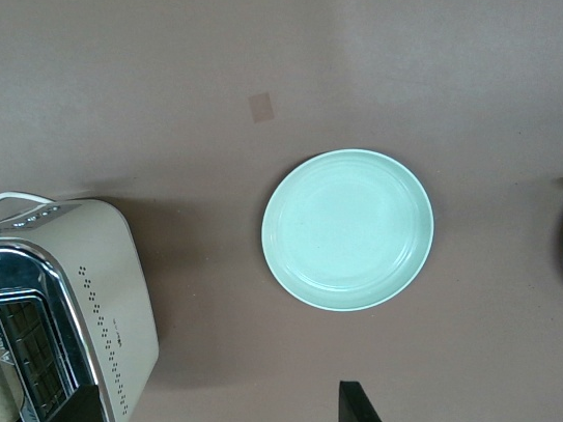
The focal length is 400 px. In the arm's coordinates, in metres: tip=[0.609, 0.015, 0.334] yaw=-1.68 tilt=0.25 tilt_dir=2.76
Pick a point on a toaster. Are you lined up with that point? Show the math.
Toaster: pixel (38, 318)
Going straight down, the gripper lands at: (258, 199)
Error right in the picture ≈ -0.199 m
Error up in the picture ≈ -0.075 m
Picture right, in the arm's axes = (cos(yaw), sin(yaw)) = (cos(-1.68), sin(-1.68)) = (-0.109, -0.994)
Picture up, in the arm's axes = (-sin(yaw), cos(yaw)) = (0.994, -0.109)
Move = error right * picture right + error up * picture up = -0.199 * (-0.109, -0.994) + (-0.075) * (0.994, -0.109) = (-0.053, 0.206) m
Goal = tip + move = (0.609, 0.015) + (-0.053, 0.206) = (0.556, 0.221) m
Length of the move = sqrt((-0.053)^2 + 0.206^2) = 0.213 m
Lined up (within 0.02 m)? 0.213 >= 0.02, so no
